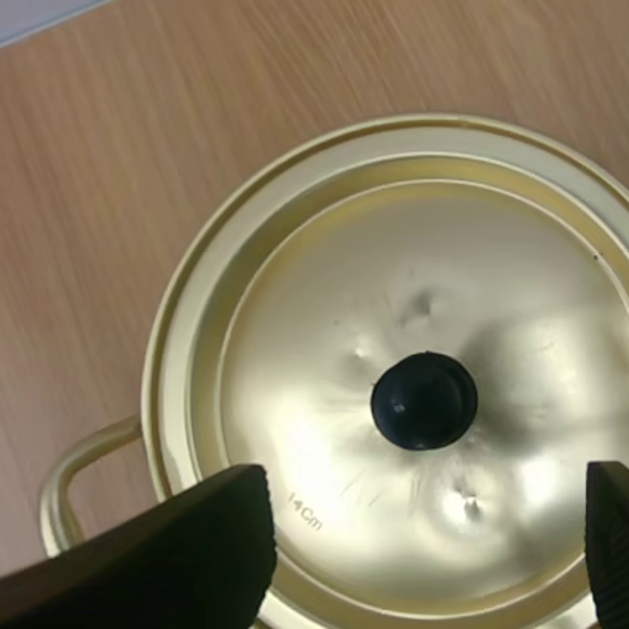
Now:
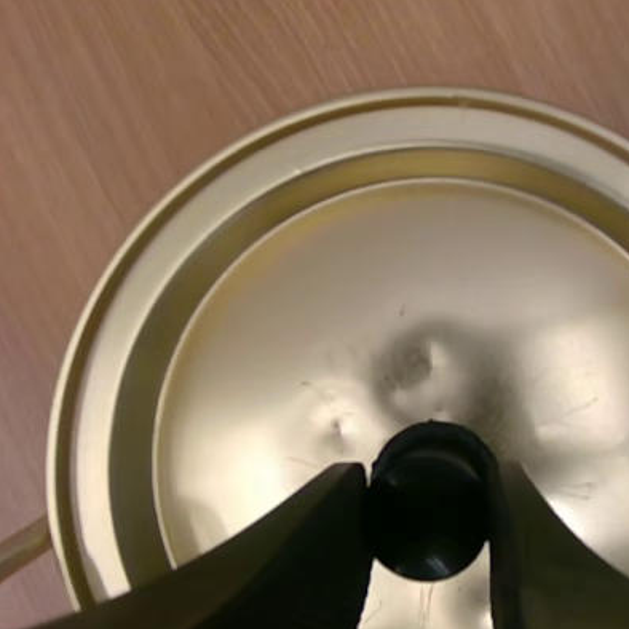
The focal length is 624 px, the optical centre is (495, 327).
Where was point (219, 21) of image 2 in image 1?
[286, 64]
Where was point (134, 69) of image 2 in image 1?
[218, 98]
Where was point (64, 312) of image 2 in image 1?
[145, 284]
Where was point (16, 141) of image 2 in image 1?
[123, 149]
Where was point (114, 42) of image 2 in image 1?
[204, 77]
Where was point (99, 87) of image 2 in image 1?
[190, 110]
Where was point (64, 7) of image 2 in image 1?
[170, 50]
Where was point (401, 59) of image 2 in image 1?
[426, 98]
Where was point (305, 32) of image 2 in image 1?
[353, 75]
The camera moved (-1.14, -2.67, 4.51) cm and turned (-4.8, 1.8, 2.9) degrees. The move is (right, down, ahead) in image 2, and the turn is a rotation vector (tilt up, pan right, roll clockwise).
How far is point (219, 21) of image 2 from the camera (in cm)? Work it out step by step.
Match in image 1: (286, 64)
Lens distortion: small
With the camera's turn undone = (286, 64) rotated by (4.8, -1.8, -2.9) degrees = (240, 9)
Shift in x = 240 - 219 = 21 px
Pixels from centre = 240 - 495 = -255 px
Depth = (focal length * move right - pixels from centre * move ahead) / shift = (624 * (-1.14) - (-255) * 4.51) / 21 = (-711.36 - (-1150.05)) / 21 = 438.69 / 21 = 20.9 cm
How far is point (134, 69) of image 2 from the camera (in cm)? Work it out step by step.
Match in image 1: (218, 98)
Lens distortion: small
With the camera's turn undone = (218, 98) rotated by (4.8, -1.8, -2.9) degrees = (171, 48)
Shift in x = 171 - 134 = 37 px
Pixels from centre = 171 - 495 = -324 px
Depth = (focal length * move right - pixels from centre * move ahead) / shift = (624 * (-1.14) - (-324) * 4.51) / 37 = (-711.36 - (-1461.24)) / 37 = 749.88 / 37 = 20.3 cm
